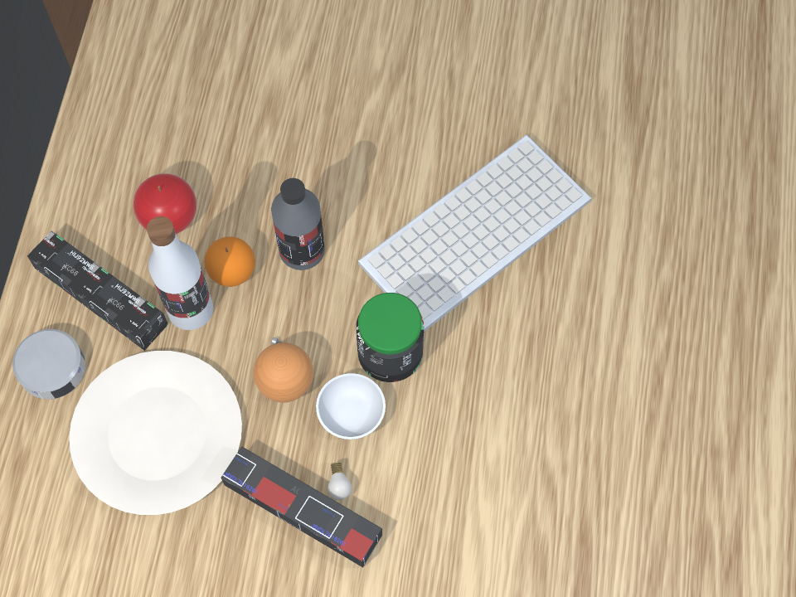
**Question:** What's the distance to the bulb at (338, 482) from the camera position?
**Answer:** 1.50 m

**Question:** Distance of the can at (49, 364) from the lens?
**Answer:** 1.56 m

**Question:** I'd like the distance from the camera to the box at (302, 507).
**Answer:** 1.48 m

**Question:** what depth is the jar at (390, 337) at
**Answer:** 1.50 m

**Question:** Determine whether the point at (769, 309) is positioned at a distance of less than 1 m from the camera. Answer yes or no.
**Answer:** no

**Question:** How far is it from the can at (49, 364) over to the jar at (390, 337)?
**Answer:** 0.43 m

